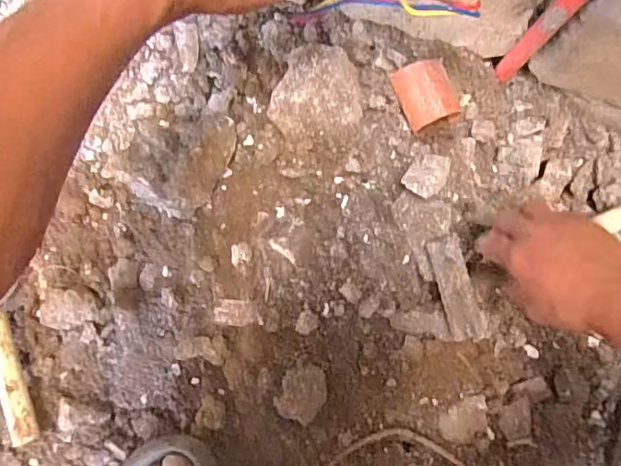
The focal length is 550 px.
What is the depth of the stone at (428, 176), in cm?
59.6
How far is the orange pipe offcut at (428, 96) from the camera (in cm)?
59.6
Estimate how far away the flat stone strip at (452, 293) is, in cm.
55.9
